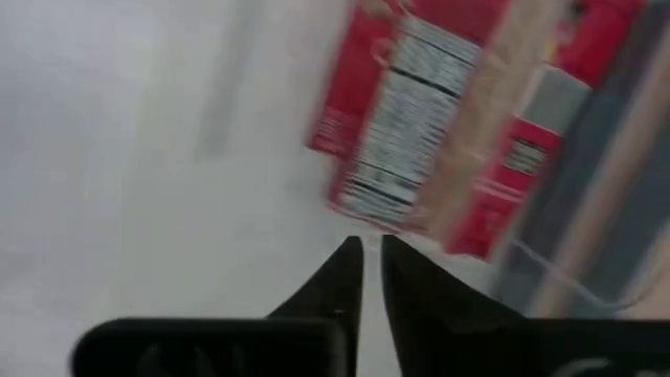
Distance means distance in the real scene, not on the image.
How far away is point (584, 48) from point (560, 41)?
16 millimetres

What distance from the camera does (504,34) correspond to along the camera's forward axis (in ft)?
0.559

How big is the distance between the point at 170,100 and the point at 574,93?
24.0 cm

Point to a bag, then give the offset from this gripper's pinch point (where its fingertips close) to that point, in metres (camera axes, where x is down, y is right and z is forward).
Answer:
(403, 126), offset (-0.054, 0.026, 0.075)

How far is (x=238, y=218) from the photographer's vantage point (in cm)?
23.0

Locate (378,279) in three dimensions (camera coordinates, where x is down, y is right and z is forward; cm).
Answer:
(6.2, 2.9, 23.6)

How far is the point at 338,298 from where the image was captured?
64mm

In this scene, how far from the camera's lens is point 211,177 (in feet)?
0.732

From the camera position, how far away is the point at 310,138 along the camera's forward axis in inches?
8.18

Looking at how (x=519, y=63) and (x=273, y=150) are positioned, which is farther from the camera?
(x=273, y=150)

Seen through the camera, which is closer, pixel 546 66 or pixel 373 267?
pixel 546 66

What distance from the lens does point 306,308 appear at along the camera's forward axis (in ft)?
0.199

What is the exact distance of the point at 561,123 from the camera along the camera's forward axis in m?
0.192

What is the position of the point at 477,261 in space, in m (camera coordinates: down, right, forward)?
(0.047, 0.095, 0.227)

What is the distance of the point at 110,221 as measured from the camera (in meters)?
0.238

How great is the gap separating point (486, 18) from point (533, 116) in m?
0.060

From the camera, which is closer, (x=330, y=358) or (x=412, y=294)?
(x=330, y=358)

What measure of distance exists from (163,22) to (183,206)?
0.115 metres
